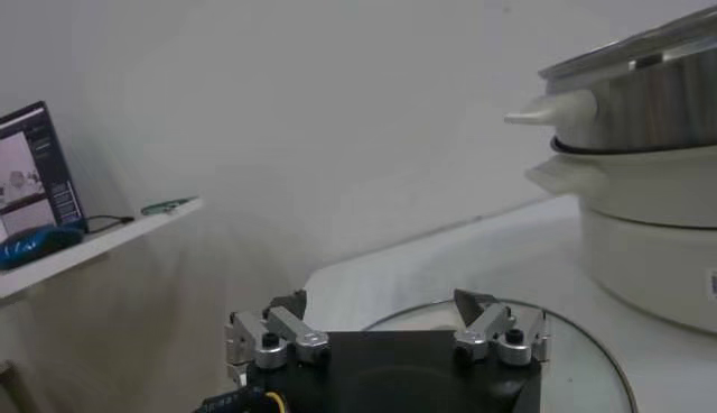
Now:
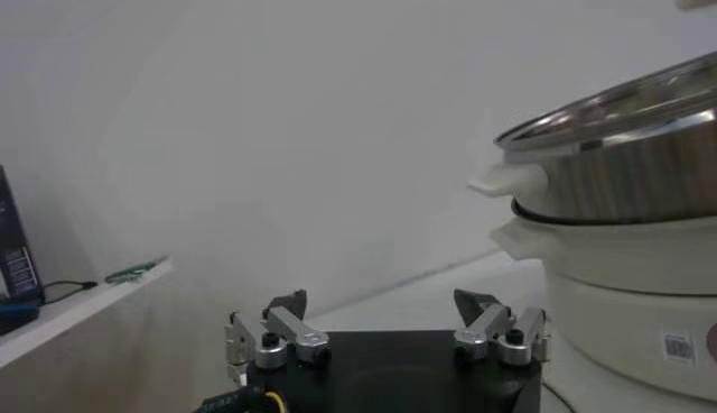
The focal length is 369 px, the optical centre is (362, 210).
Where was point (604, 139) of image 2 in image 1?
[664, 53]
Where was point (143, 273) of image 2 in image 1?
[177, 206]
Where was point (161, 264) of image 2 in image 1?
[193, 200]
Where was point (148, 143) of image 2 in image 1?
[180, 82]
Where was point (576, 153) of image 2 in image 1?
[631, 71]
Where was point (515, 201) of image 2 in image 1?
[556, 138]
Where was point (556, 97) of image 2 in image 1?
[607, 40]
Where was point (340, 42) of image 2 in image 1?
out of view
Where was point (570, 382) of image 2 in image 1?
[598, 322]
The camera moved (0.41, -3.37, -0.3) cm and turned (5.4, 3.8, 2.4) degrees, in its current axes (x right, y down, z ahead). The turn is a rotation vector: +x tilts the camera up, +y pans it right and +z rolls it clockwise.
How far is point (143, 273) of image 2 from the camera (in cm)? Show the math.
In image 1: (177, 206)
Lens distortion: small
Corrected for the turn = (177, 206) rotated by (-5.4, -3.8, -2.4) degrees = (145, 250)
Disparity in y = 250 − 273 = -23 px
Pixels from centre = 250 − 210 = 40 px
Depth = (focal length × move down − pixels from centre × move ahead) ÷ disparity = (369 × (-3.37) − 40 × (-0.3)) ÷ (-23) = (-1243.53 − (-12)) ÷ (-23) = -1231.53 ÷ (-23) = 53.5 cm
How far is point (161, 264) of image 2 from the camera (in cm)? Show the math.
In image 1: (193, 200)
Lens distortion: small
Corrected for the turn = (193, 200) rotated by (-5.4, -3.8, -2.4) degrees = (162, 243)
Disparity in y = 243 − 264 = -21 px
Pixels from centre = 243 − 210 = 33 px
Depth = (focal length × move down − pixels from centre × move ahead) ÷ disparity = (369 × (-3.37) − 33 × (-0.3)) ÷ (-21) = (-1243.53 − (-9.9)) ÷ (-21) = -1233.63 ÷ (-21) = 58.7 cm
